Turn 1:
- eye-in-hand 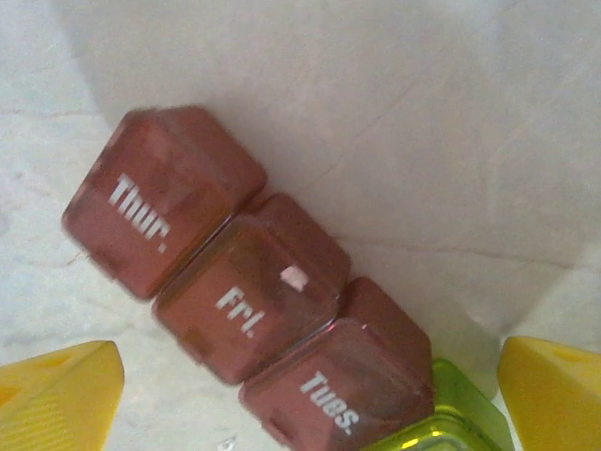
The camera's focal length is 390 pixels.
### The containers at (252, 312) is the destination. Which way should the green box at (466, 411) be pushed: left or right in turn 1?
left

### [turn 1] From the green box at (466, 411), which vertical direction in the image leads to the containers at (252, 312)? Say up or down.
up

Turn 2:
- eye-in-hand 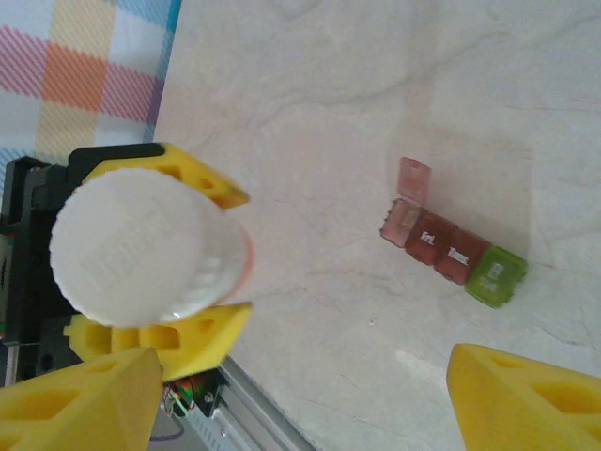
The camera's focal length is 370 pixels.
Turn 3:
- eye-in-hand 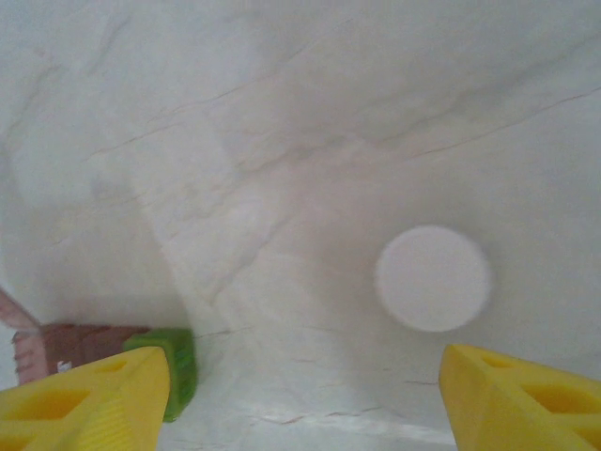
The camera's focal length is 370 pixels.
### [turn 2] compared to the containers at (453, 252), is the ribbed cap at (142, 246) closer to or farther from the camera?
closer

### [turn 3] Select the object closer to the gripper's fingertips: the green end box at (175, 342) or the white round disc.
white round disc

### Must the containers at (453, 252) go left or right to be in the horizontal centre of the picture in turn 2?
left

